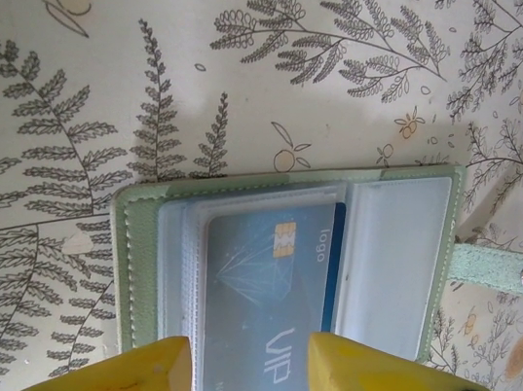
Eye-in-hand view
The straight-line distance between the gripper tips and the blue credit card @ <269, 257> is 3.2 cm.
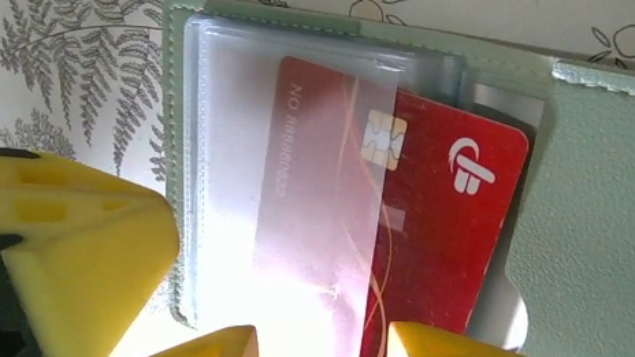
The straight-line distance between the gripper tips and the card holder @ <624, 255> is 5.7 cm.
